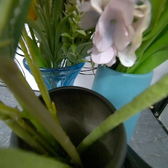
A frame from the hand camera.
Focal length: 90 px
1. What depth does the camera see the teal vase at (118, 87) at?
12.9 cm
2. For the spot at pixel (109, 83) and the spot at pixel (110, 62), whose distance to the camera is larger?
the spot at pixel (109, 83)
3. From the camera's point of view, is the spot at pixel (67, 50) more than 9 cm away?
yes
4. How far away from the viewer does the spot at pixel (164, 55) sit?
11.5 cm
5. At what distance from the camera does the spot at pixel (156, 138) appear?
31.2 cm
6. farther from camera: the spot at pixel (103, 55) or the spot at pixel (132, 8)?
the spot at pixel (103, 55)
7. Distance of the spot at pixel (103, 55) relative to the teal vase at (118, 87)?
5.4 cm
